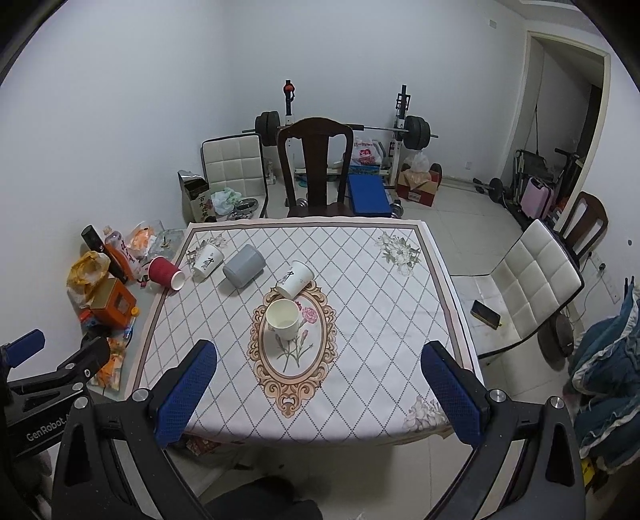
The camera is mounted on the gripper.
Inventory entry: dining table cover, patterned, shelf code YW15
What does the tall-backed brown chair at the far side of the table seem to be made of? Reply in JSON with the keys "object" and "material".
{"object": "tall-backed brown chair", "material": "wood"}

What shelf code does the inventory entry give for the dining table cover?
The shelf code given is YW15.

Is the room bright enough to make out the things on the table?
Yes, the room is brightly and fairly evenly lit, so the things on the table are easy to make out.

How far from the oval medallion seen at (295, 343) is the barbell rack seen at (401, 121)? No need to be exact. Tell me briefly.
Straight-line distance, the barbell rack seen at (401, 121) to the oval medallion seen at (295, 343): 213 cm.

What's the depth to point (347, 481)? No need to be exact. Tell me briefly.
In this image, the depth of point (347, 481) is roughly 82 cm.

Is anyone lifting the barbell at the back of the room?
No, nobody is lifting the barbell.

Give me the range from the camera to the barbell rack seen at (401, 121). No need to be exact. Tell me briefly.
From the lens, the barbell rack seen at (401, 121) is about 184 cm away.

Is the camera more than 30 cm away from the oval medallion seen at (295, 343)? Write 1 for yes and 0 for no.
1

